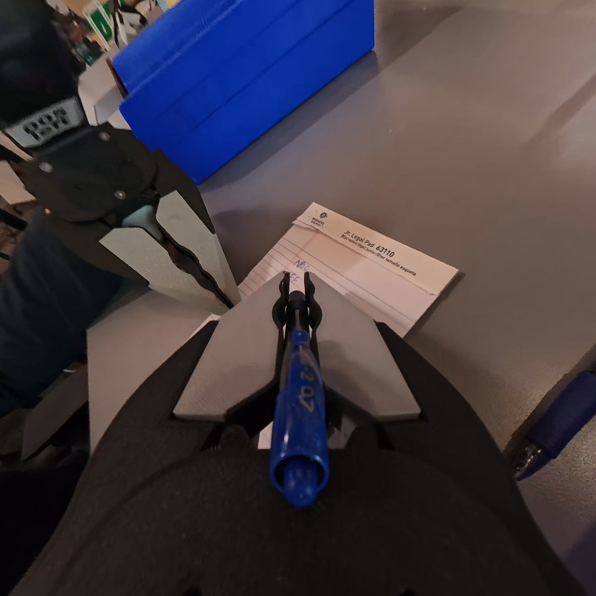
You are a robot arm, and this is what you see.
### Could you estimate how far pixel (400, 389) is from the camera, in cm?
7.1 centimetres

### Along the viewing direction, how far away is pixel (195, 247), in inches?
7.1 inches

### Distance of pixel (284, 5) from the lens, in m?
0.225 metres

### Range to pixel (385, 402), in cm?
6.7 centimetres

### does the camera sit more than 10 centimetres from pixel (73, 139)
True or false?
true

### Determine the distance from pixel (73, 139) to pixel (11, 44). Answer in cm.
7.6 centimetres

